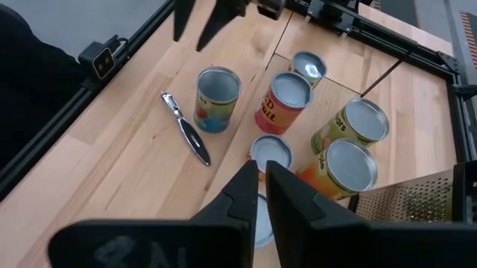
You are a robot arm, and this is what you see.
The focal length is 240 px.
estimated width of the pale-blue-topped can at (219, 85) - 58 mm.
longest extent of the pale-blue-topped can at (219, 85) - 108 mm.
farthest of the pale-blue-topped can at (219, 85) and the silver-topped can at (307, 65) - The silver-topped can.
